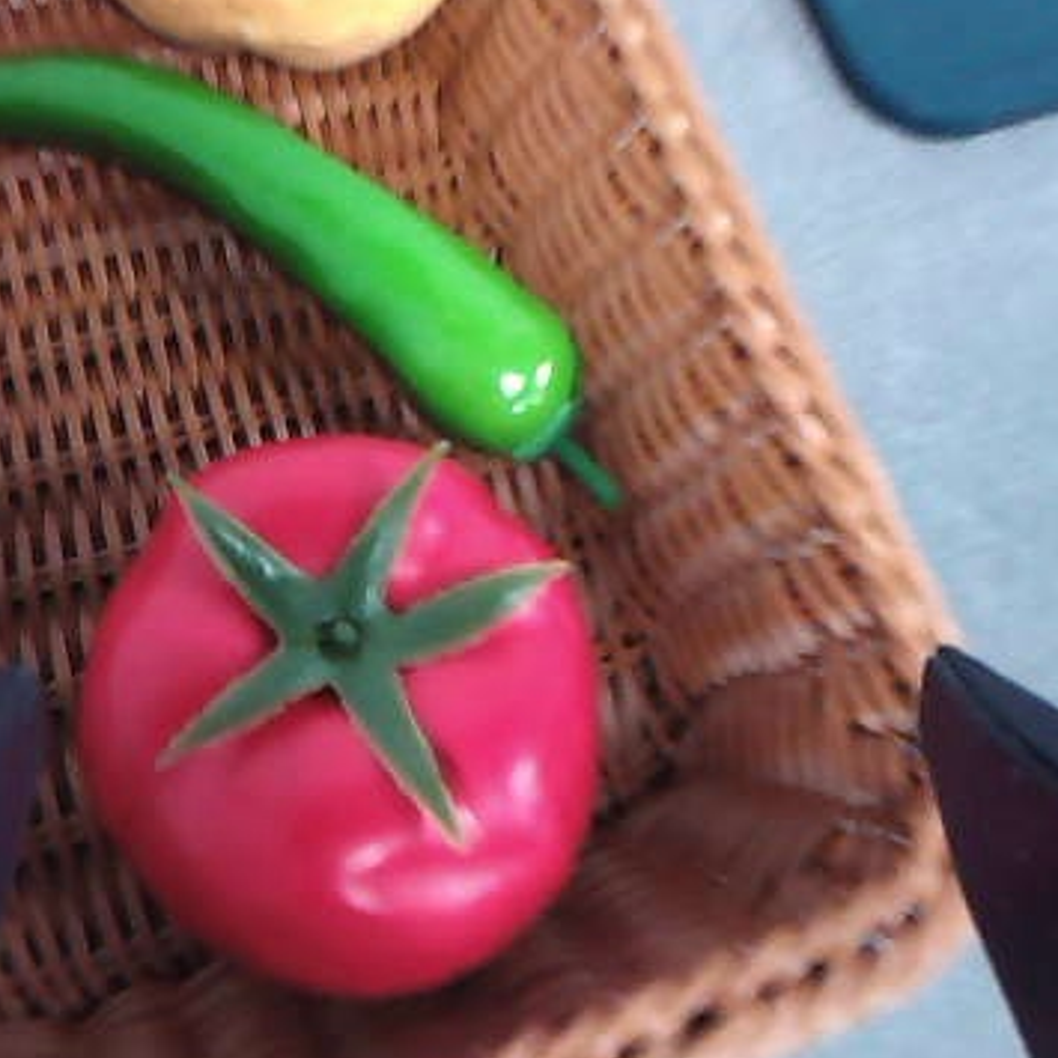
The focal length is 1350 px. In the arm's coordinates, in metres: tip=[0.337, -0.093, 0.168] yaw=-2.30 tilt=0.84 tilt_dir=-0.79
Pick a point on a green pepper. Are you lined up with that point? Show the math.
Green pepper: at (487, 359)
Spot straight below the gripper: (468, 814)
Gap right in the picture ≈ 0.005 m
Gap up in the picture ≈ 0.085 m
Picture right, in the arm's axes = (cos(yaw), sin(yaw)) = (cos(-2.30), sin(-2.30)) = (-0.666, -0.746)
Picture up, in the arm's axes = (-sin(yaw), cos(yaw)) = (0.746, -0.666)
Move = gap right × picture right + gap up × picture up = 0.005 × (-0.666, -0.746) + 0.085 × (0.746, -0.666) = (0.060, -0.060) m
Goal = tip + move = (0.337, -0.093) + (0.060, -0.060) = (0.397, -0.153) m
Length of the move = √(0.060² + (-0.060)²) = 0.085 m
Lined up (within 0.02 m)? 0.085 ≥ 0.02, so no
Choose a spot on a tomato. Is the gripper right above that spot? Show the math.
Tomato: at (269, 785)
Spot straight below the gripper: (468, 814)
Gap right in the picture ≈ -0.027 m
Gap up in the picture ≈ 0.003 m
Picture right, in the arm's axes = (cos(yaw), sin(yaw)) = (cos(-2.30), sin(-2.30)) = (-0.666, -0.746)
Picture up, in the arm's axes = (-sin(yaw), cos(yaw)) = (0.746, -0.666)
Move = gap right × picture right + gap up × picture up = -0.027 × (-0.666, -0.746) + 0.003 × (0.746, -0.666) = (0.020, 0.018) m
Goal = tip + move = (0.337, -0.093) + (0.020, 0.018) = (0.357, -0.075) m
Length of the move = √(0.020² + 0.018²) = 0.027 m
Lined up (within 0.02 m)? 0.027 ≥ 0.02, so no
